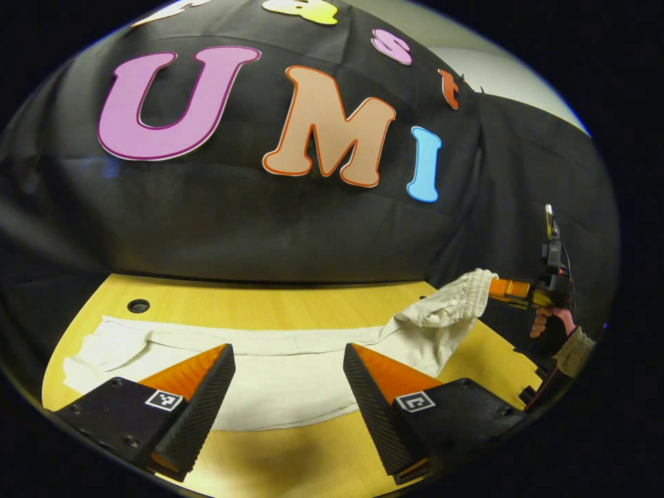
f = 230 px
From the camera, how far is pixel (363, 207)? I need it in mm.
532 mm
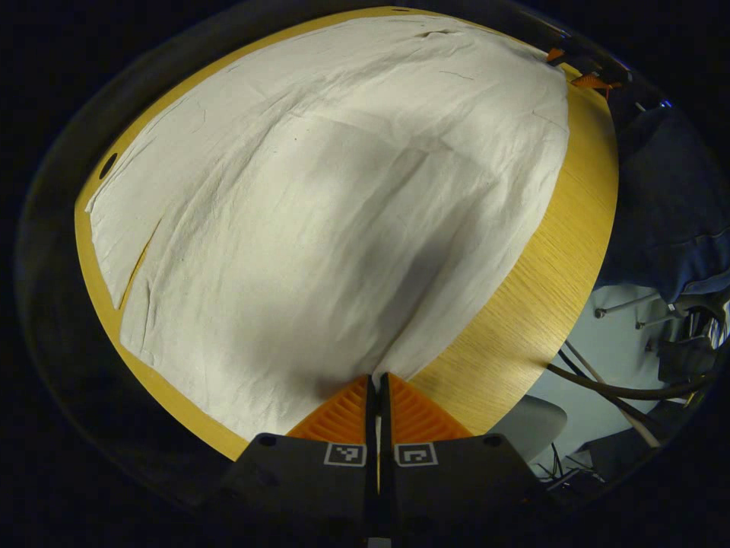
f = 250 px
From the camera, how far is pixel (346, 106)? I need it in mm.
139 mm
